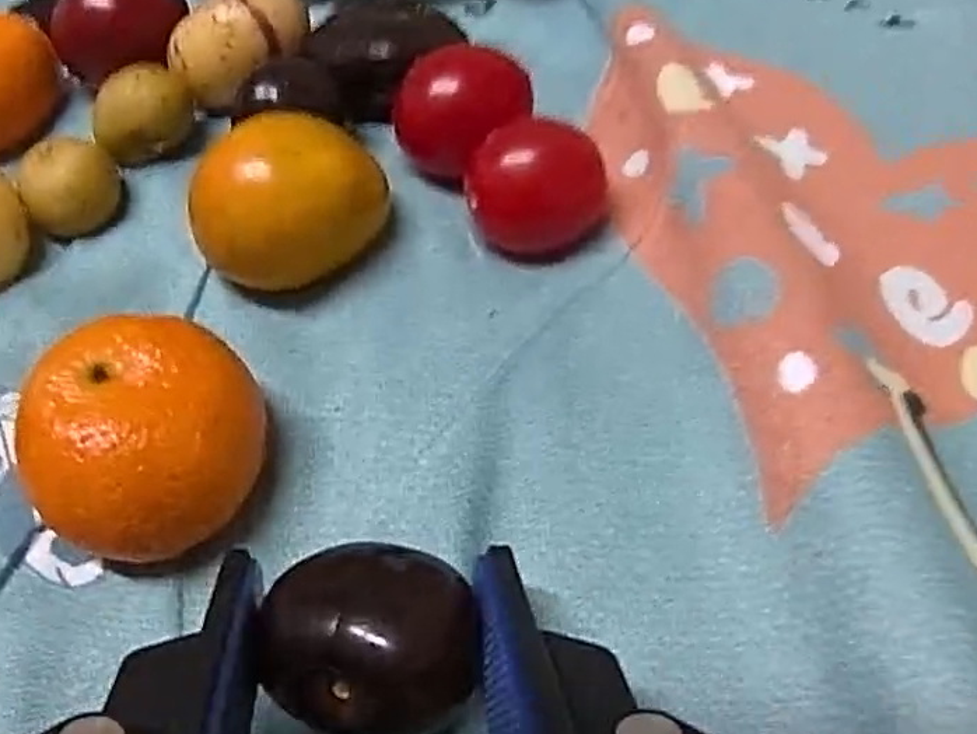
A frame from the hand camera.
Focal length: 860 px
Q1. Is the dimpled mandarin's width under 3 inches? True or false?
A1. true

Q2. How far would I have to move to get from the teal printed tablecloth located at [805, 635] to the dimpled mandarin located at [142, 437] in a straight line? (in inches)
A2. My estimate is 4.2 inches.

